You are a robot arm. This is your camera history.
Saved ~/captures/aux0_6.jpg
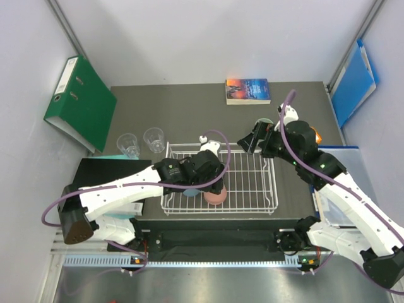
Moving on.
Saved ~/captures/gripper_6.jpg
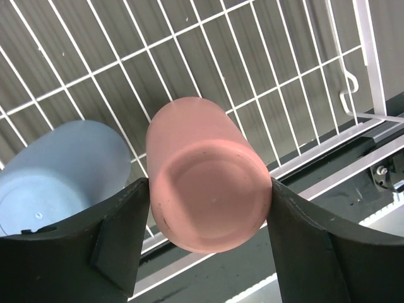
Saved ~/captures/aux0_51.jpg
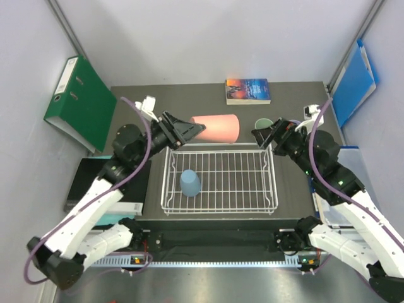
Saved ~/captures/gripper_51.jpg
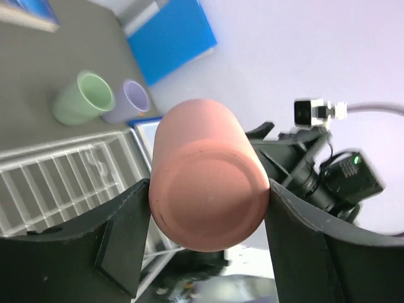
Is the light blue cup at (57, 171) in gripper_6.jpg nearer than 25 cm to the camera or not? Yes
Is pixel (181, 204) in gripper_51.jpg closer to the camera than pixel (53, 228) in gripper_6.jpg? No
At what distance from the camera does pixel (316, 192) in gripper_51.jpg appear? Around 33.9 cm
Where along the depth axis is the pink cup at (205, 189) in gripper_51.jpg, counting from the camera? Around 11.9 cm
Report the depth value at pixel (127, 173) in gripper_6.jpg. Around 22.0 cm
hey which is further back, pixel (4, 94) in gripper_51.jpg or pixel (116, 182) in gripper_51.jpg Pixel (116, 182) in gripper_51.jpg
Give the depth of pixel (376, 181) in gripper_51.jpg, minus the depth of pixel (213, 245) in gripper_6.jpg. 19.3 cm
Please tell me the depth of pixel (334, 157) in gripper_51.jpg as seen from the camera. Around 35.3 cm
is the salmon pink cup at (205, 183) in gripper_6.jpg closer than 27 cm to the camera Yes
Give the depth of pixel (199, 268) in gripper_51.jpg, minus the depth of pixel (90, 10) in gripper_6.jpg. 30.9 cm
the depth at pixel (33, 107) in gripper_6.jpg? Around 24.6 cm
